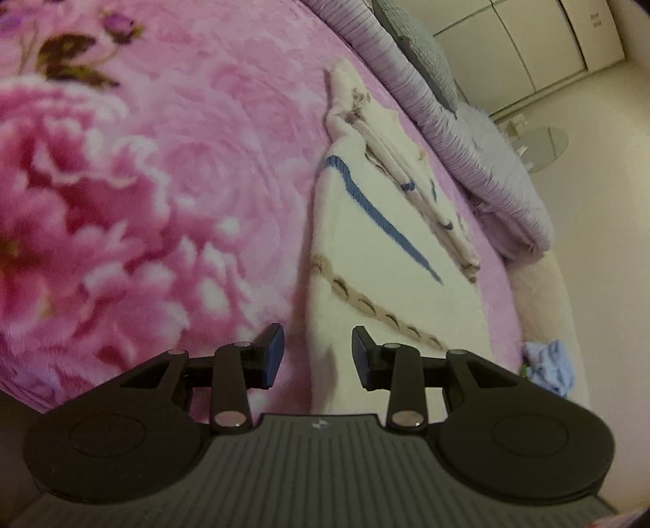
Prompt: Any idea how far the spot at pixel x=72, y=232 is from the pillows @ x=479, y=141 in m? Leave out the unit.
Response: 1.241

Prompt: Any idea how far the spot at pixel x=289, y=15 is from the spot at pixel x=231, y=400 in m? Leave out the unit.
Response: 0.616

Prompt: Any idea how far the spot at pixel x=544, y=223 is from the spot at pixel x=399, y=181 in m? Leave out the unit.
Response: 1.023

